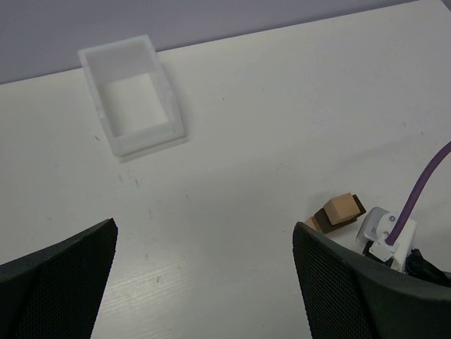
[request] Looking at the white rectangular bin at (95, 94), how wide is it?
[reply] 12.1 cm
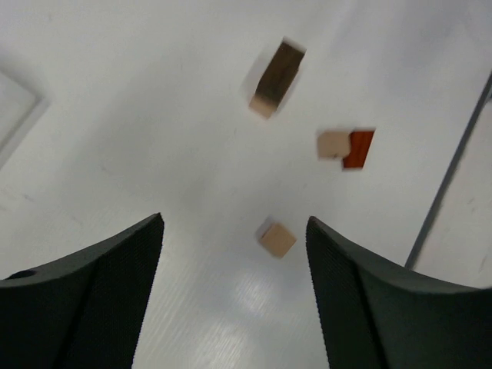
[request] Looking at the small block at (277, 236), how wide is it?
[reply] 3.3 cm
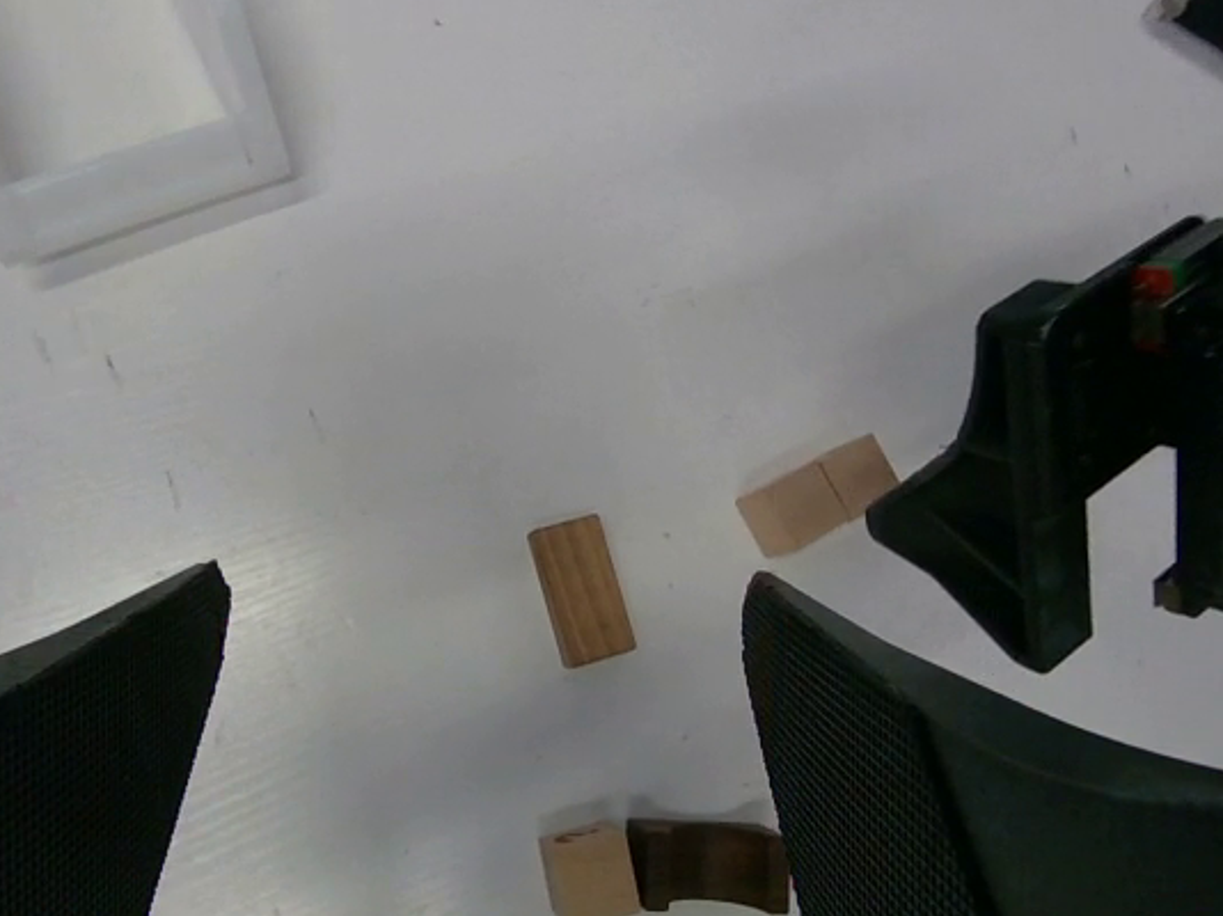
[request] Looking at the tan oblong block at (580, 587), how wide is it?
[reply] 3.1 cm
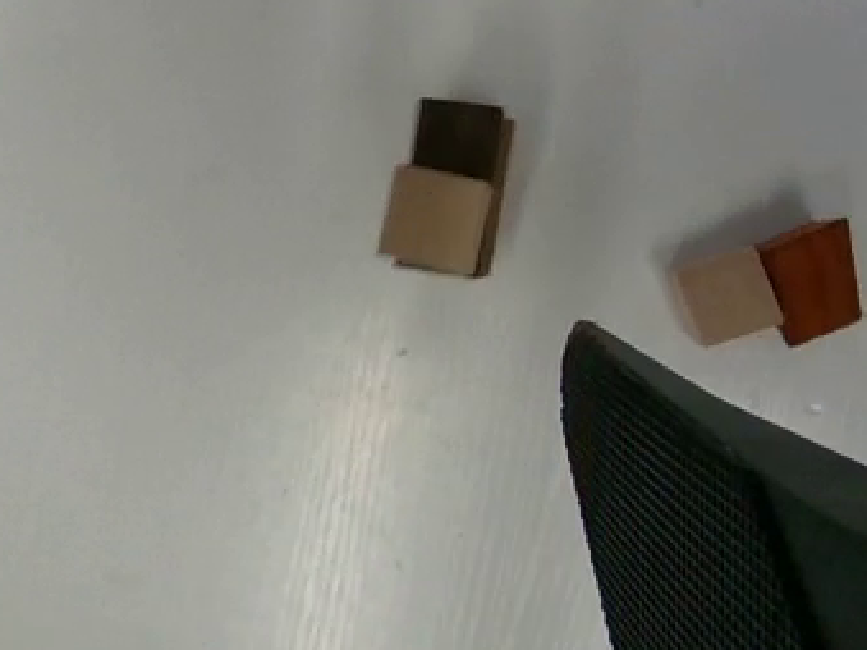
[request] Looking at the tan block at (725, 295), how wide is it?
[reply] 3.4 cm
